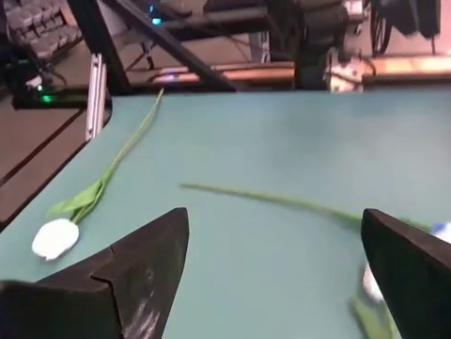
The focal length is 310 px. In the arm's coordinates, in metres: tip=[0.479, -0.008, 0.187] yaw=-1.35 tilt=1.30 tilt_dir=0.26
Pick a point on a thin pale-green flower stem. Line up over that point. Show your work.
Thin pale-green flower stem: at (82, 212)
Going straight down, the gripper lands: below the image
Gap right in the image ≈ -0.239 m
Gap up in the image ≈ 0.198 m
Image right, in the arm's axes = (cos(yaw), sin(yaw)) = (cos(-1.35), sin(-1.35)) = (0.219, -0.976)
Image up, in the arm's axes = (-sin(yaw), cos(yaw)) = (0.976, 0.219)
Move = gap right · image right + gap up · image up = -0.239 · (0.219, -0.976) + 0.198 · (0.976, 0.219) = (0.141, 0.277) m
New position = tip + move = (0.479, -0.008) + (0.141, 0.277) = (0.620, 0.269) m
Length of the move = √(0.141² + 0.277²) = 0.311 m
Already lined up (within 0.02 m)? 0.311 ≥ 0.02, so no
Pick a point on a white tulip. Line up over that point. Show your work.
White tulip: at (57, 235)
Going straight down, the gripper lands: below the image
Gap right in the image ≈ -0.242 m
Gap up in the image ≈ 0.151 m
Image right, in the arm's axes = (cos(yaw), sin(yaw)) = (cos(-1.35), sin(-1.35)) = (0.219, -0.976)
Image up, in the arm's axes = (-sin(yaw), cos(yaw)) = (0.976, 0.219)
Move = gap right · image right + gap up · image up = -0.242 · (0.219, -0.976) + 0.151 · (0.976, 0.219) = (0.094, 0.269) m
New position = tip + move = (0.479, -0.008) + (0.094, 0.269) = (0.573, 0.261) m
Length of the move = √(0.094² + 0.269²) = 0.285 m
Already lined up (within 0.02 m)? 0.285 ≥ 0.02, so no
